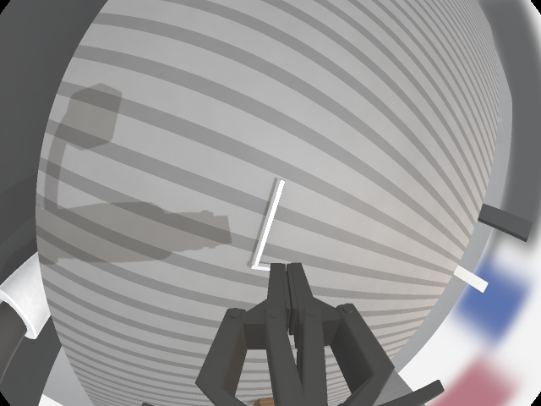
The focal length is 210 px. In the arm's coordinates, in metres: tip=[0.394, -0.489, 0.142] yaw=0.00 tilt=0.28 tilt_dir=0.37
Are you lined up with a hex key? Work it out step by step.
Hex key: pixel (267, 227)
Where the gripper would land: (262, 238)
Gap right in the image ≈ 0.004 m
Gap up in the image ≈ 0.009 m
Image right, in the arm's axes = (cos(yaw), sin(yaw)) = (cos(0.00), sin(0.00)) = (1.000, 0.000)
Image up, in the arm's axes = (-sin(yaw), cos(yaw)) = (0.000, 1.000)
Move = gap right × image right + gap up × image up = 0.004 × (1.000, 0.000) + 0.009 × (0.000, 1.000) = (0.004, 0.009) m
Target = tip + move = (0.394, -0.489) + (0.004, 0.009) = (0.398, -0.480) m
Length of the move = √(0.004² + 0.009²) = 0.010 m
Lined up (within 0.02 m)? 0.010 < 0.02, so yes
